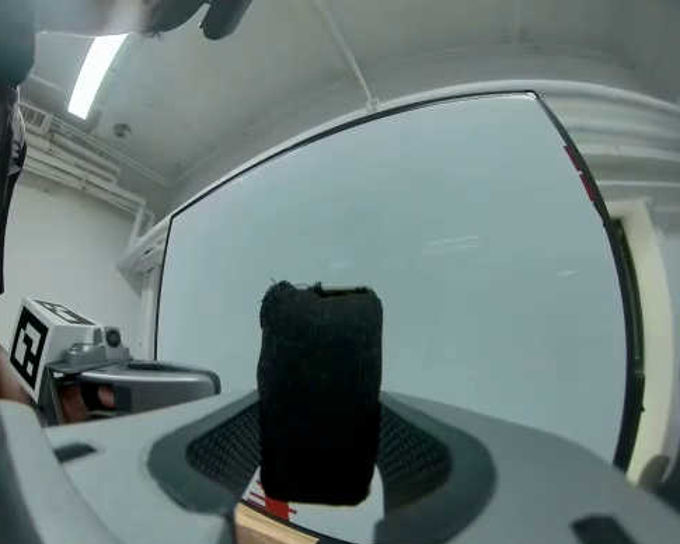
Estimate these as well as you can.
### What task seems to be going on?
Wiping a whiteboard

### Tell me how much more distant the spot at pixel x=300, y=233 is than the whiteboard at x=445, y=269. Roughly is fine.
approx. 13 cm

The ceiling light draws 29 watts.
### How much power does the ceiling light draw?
29 watts

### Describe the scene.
A gripper holds a dark, fuzzy block in front of a large white panel with a black frame. To the left is another device with a black-and-white square marker on a white cube. A bright ceiling light and white pipes are visible above.

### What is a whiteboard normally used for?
It is used for writing and drawing with markers that can be wiped off.

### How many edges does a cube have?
Twelve edges

